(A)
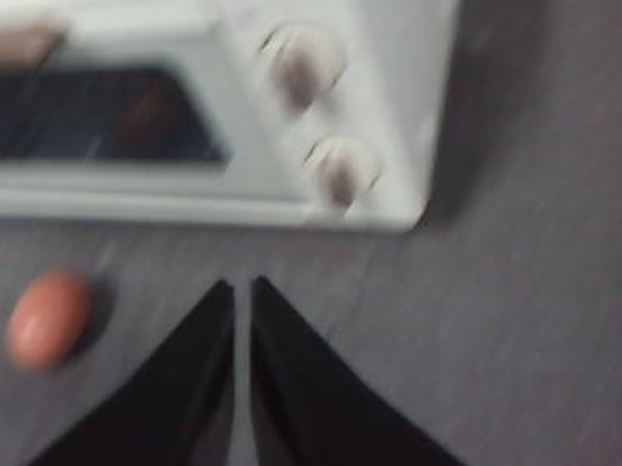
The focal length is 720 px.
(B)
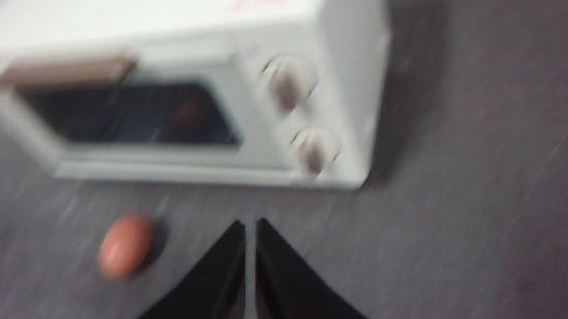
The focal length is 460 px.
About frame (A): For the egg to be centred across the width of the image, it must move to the right.
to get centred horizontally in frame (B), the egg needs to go right.
